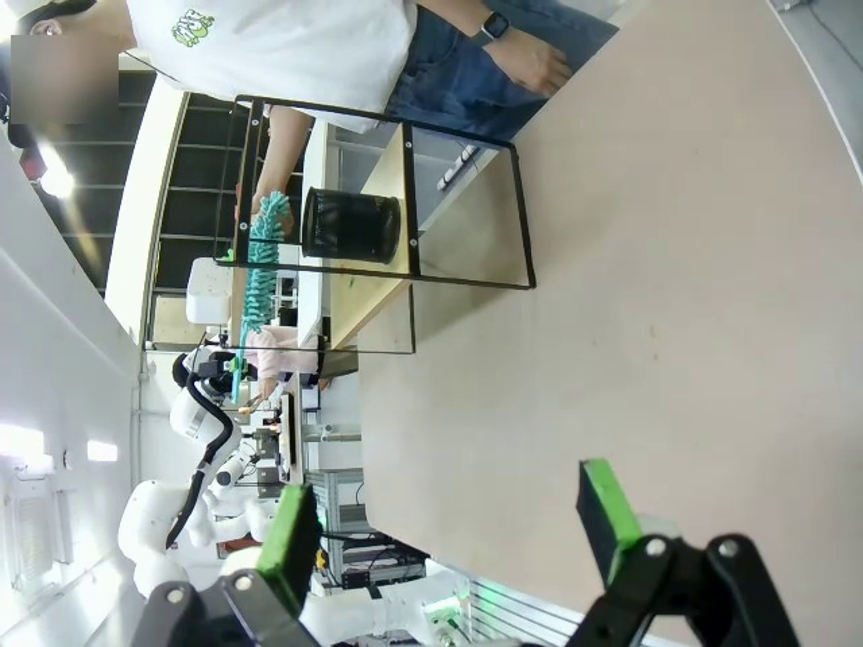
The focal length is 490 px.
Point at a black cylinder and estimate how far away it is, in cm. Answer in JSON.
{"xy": [345, 225], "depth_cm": 55.2}
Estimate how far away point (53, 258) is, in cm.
269.0
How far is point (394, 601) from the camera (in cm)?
94.7
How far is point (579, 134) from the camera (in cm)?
49.2
